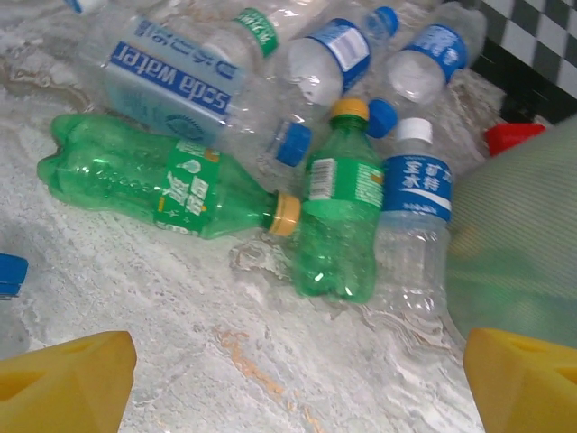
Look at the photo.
[request] Looking at this photo, what's the depth of the red cap located at column 514, row 135? Round it. Say it as you would aloud.
[reply] thirty-seven centimetres
[request] how far away is the spot at column 66, row 349 from the camera in this shot
Round it. Say it as you would aloud.
[reply] eight centimetres
[request] How far from the spot at column 370, row 148 is the spot at column 428, row 408? Round it. Say it as you would aloud.
[reply] twenty-three centimetres
